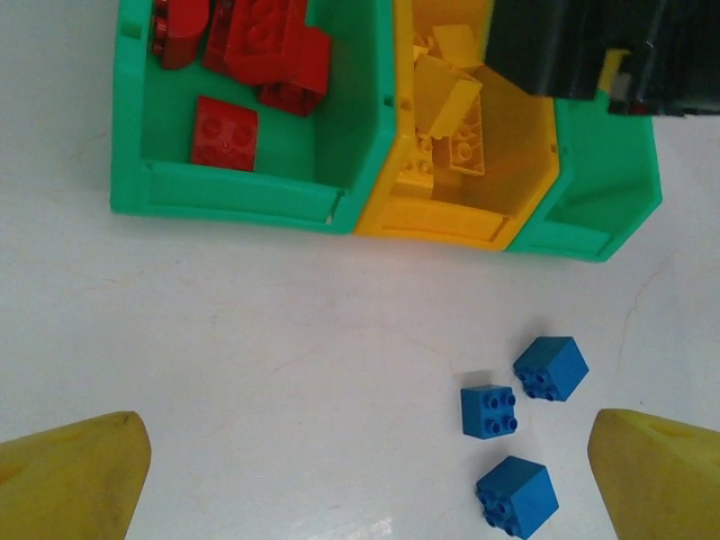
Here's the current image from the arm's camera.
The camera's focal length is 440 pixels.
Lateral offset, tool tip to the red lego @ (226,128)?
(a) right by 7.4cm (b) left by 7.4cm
(b) left by 7.4cm
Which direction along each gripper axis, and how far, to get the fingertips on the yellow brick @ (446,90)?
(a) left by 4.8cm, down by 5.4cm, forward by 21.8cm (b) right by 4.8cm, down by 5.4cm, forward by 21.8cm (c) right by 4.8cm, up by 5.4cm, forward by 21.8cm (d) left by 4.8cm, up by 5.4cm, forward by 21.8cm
(c) right by 4.8cm, up by 5.4cm, forward by 21.8cm
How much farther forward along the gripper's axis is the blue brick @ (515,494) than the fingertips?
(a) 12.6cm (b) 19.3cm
(a) 12.6cm
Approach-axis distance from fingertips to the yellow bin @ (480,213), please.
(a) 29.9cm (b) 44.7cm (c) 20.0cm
(c) 20.0cm
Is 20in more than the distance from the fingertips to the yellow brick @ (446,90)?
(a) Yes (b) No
(a) Yes
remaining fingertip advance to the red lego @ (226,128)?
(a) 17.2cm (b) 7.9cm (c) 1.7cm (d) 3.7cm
(a) 17.2cm
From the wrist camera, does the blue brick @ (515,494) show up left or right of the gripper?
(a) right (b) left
(a) right
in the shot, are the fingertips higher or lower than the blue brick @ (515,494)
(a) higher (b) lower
(a) higher
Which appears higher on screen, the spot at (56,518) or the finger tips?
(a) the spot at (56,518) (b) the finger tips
(b) the finger tips
